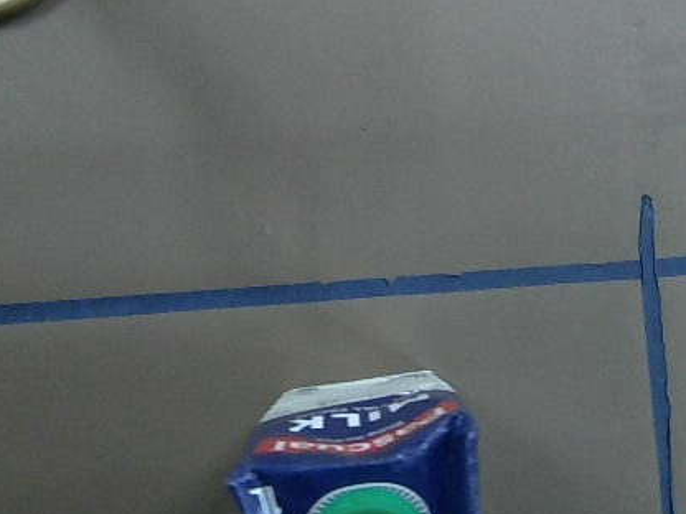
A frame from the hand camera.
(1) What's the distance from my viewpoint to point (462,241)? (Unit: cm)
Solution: 38.5
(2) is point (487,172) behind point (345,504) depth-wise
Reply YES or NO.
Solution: YES.
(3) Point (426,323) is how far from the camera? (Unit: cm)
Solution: 38.3
